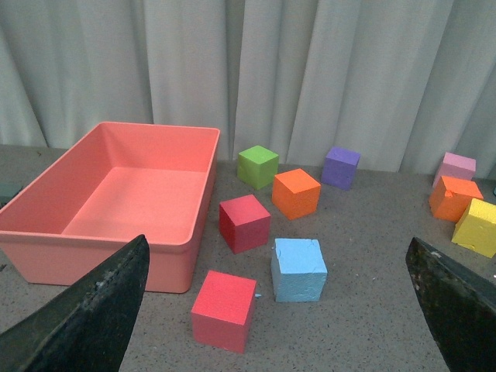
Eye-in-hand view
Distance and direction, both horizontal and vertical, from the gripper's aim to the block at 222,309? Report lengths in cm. Left 3.7 cm / down 21.0 cm
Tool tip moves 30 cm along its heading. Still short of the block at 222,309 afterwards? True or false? False
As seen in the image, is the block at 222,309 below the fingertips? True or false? True
